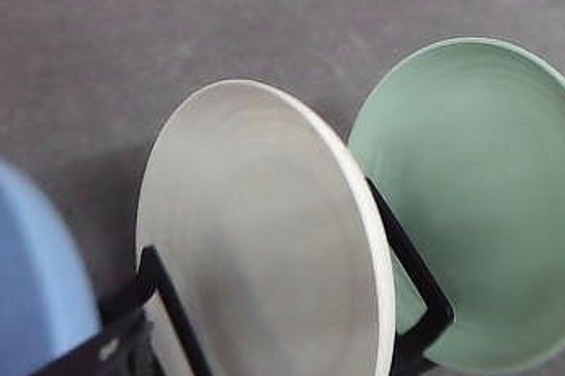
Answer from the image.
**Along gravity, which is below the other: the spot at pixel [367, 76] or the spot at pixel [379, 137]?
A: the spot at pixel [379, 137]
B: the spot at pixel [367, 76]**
B

